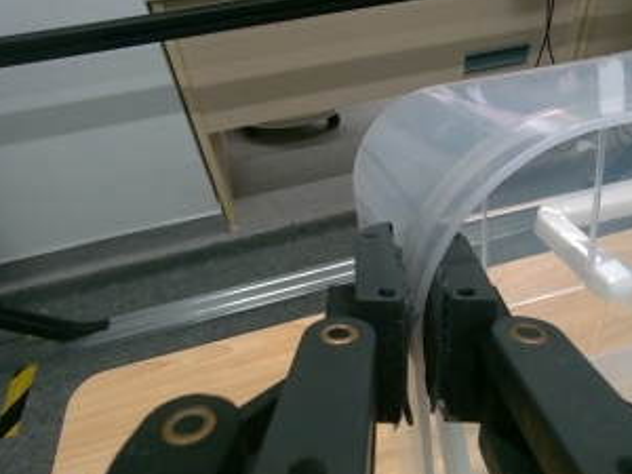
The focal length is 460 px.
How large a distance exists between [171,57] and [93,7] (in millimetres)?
184

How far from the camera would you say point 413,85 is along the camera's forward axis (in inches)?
53.24

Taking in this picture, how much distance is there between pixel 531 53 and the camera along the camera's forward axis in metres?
1.363

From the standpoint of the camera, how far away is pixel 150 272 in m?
1.405

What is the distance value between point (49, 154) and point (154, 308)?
473 mm

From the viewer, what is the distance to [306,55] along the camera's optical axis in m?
1.232

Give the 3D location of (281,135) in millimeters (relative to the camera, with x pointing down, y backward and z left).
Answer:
(-415, -1898, 138)

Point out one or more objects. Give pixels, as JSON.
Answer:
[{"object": "white handle", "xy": [586, 260]}, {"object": "lid", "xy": [441, 209]}]

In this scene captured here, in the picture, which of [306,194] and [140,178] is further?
[306,194]

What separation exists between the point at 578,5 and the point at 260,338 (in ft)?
4.739

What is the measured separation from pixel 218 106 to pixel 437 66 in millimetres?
647

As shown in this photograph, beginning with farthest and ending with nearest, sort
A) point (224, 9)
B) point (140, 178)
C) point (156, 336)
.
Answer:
1. point (140, 178)
2. point (156, 336)
3. point (224, 9)

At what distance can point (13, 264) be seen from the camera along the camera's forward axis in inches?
55.06

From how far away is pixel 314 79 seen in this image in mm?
1276

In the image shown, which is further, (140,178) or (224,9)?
(140,178)

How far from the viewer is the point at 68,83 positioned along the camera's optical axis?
1.129 metres

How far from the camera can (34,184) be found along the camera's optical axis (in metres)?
1.265

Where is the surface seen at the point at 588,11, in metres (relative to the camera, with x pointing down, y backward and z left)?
(-0.688, -1.304, -0.829)
